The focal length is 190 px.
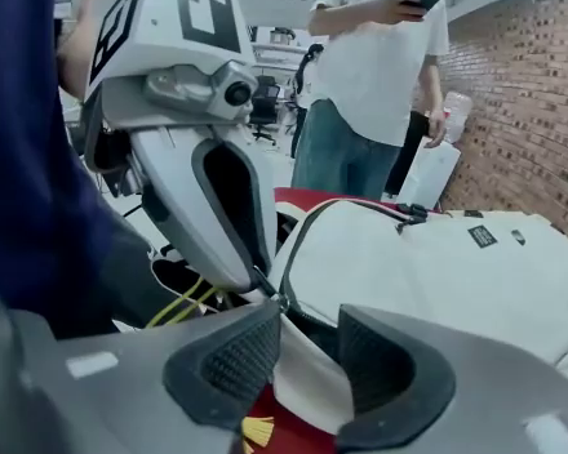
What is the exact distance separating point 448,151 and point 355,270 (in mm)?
1813

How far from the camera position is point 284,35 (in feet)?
9.431

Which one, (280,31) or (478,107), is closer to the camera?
(478,107)

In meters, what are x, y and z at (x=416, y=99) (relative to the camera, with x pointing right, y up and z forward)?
(1.921, 1.881, 2.115)

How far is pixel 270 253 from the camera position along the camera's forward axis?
141 millimetres

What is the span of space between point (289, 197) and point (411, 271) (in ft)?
0.853

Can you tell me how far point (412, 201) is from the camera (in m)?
1.631

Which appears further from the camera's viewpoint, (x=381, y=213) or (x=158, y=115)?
(x=381, y=213)

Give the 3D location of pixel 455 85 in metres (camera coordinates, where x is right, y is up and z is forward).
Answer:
(1.818, 1.527, 1.294)

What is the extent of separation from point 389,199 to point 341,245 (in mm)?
2300

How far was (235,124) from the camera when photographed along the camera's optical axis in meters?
0.143

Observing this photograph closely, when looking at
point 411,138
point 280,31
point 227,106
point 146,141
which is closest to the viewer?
point 146,141

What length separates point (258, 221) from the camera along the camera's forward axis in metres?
0.142

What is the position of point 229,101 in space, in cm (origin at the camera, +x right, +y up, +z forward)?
(-4.2, 9.0, 12.4)

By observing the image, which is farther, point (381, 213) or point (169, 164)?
point (381, 213)

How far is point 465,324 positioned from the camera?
11.6cm

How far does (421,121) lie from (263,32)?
3.686 m

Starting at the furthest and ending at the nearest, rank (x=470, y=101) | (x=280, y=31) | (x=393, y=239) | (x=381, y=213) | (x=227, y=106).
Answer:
(x=280, y=31) > (x=470, y=101) > (x=381, y=213) > (x=393, y=239) > (x=227, y=106)

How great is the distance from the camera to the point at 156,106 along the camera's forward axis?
10.4 cm

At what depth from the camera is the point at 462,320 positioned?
12.0cm

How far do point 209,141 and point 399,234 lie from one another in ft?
0.896

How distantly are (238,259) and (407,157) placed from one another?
7.807ft

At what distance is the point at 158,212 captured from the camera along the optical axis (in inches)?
4.46
